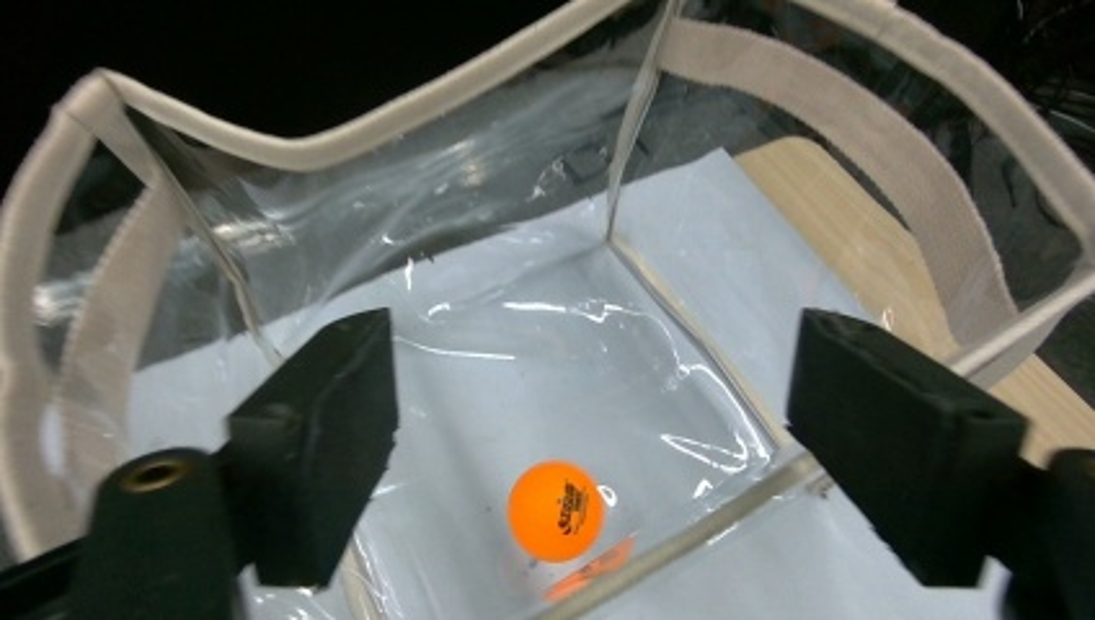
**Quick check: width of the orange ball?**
Around 0.05 meters, I'd say.

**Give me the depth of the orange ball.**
0.30 meters or so.

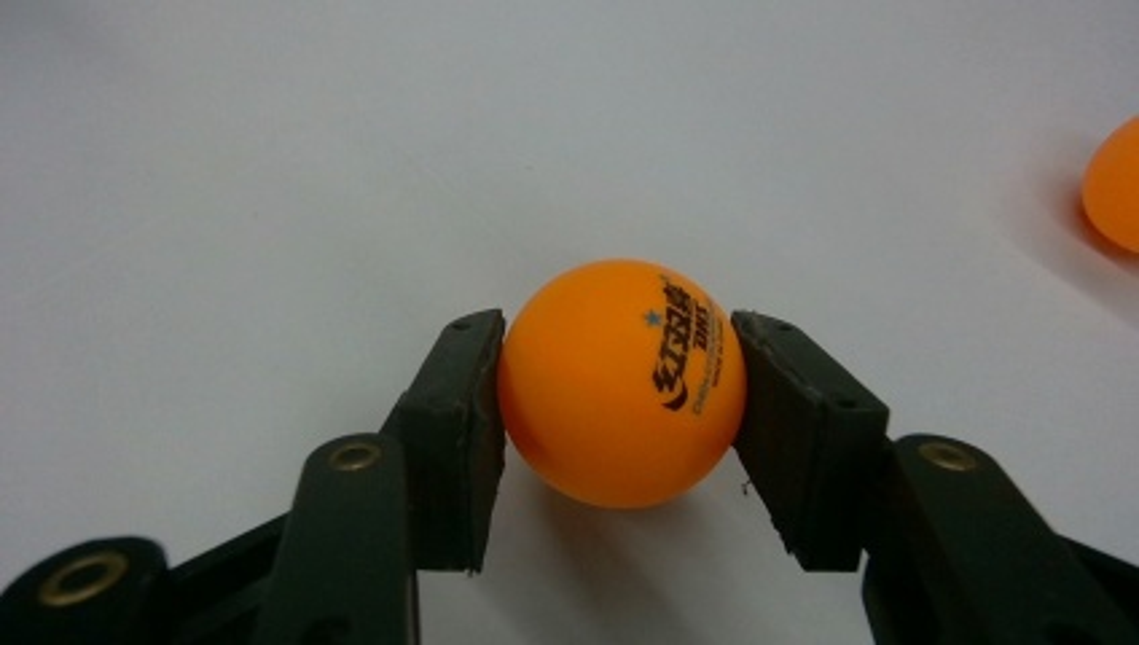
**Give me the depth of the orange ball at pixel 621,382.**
0.07 meters or so.

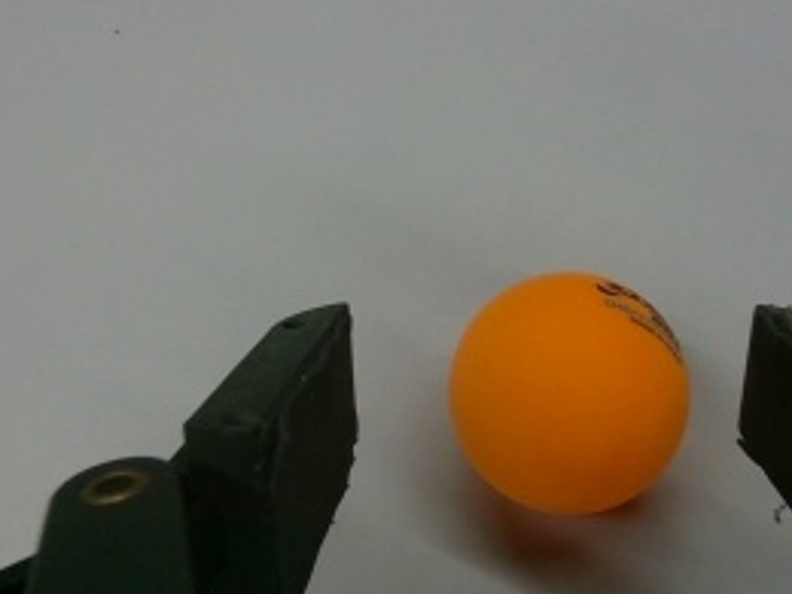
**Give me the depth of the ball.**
0.10 meters or so.

